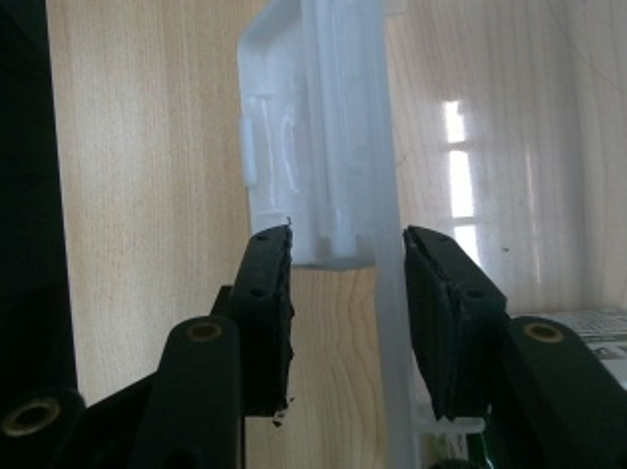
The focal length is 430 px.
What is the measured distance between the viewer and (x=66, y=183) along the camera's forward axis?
18.6 cm

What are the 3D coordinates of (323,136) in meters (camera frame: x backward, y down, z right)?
(-0.076, -0.017, 0.002)

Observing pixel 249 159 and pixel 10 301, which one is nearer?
pixel 249 159

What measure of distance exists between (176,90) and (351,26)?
0.13 m

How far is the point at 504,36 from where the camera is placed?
167mm

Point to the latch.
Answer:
[289, 146]

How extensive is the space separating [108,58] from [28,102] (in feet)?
0.17

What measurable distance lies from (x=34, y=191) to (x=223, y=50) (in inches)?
4.44

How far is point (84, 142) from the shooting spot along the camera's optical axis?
0.18 meters

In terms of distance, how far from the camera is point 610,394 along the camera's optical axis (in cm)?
5.5

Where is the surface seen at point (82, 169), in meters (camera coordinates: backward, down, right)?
(-0.185, -0.028, -0.099)

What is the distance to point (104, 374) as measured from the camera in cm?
18.4

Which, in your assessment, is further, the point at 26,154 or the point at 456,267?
the point at 26,154

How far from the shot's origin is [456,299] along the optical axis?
0.241ft

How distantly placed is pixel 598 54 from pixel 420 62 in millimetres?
66

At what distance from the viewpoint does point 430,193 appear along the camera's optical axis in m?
0.17

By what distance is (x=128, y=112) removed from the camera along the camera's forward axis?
18.3cm

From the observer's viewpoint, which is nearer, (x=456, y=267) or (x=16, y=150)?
(x=456, y=267)
